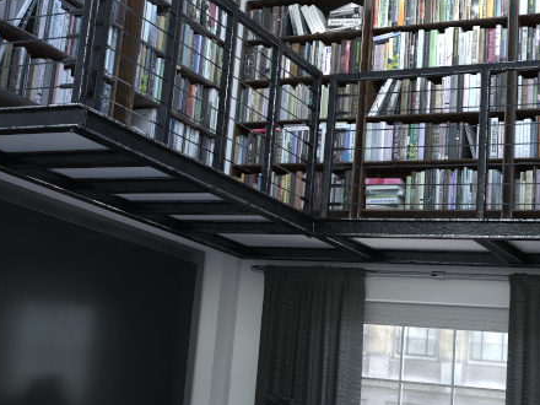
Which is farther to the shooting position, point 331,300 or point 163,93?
point 331,300

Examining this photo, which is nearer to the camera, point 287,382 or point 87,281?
point 87,281

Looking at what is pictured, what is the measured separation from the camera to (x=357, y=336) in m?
6.72

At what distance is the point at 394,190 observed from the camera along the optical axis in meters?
6.62

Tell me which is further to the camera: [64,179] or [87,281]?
[87,281]

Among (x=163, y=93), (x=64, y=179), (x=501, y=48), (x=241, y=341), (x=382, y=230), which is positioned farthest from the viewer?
(x=241, y=341)

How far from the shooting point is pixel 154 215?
244 inches

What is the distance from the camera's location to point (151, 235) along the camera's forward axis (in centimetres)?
649

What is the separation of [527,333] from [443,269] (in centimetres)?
64

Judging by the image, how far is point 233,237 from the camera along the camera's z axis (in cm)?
688

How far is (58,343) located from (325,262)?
1999 mm

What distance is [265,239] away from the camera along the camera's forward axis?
6.86 m

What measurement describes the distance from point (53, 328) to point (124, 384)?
2.50 feet

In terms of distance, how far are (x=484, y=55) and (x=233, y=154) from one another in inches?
66.7

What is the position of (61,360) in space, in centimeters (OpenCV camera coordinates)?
(-109, 83, 571)

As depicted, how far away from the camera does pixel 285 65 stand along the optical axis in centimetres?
713

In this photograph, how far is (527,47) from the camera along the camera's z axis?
644cm

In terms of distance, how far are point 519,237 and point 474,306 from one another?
1187 mm

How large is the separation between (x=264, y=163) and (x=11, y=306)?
1.46m

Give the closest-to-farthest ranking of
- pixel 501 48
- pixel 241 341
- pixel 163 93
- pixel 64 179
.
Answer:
pixel 163 93
pixel 64 179
pixel 501 48
pixel 241 341

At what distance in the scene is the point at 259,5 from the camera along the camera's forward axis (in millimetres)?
7383

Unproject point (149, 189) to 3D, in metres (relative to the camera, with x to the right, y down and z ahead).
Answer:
(-0.58, -0.06, 5.25)

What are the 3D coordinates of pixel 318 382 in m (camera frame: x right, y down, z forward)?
(0.28, 1.08, 6.72)
